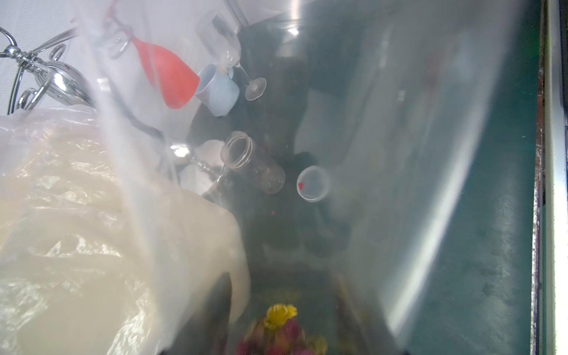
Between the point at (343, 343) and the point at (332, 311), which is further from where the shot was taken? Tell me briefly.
That would be the point at (332, 311).
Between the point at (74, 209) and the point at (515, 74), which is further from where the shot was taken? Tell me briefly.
That would be the point at (515, 74).
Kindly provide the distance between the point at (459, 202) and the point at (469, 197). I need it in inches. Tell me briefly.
The distance is about 0.4in.
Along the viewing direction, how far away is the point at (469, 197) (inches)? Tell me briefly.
Somewhere near 9.1in.
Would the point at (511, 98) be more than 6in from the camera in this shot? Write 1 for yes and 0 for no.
1
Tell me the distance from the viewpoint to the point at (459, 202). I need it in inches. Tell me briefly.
9.2in, roughly.
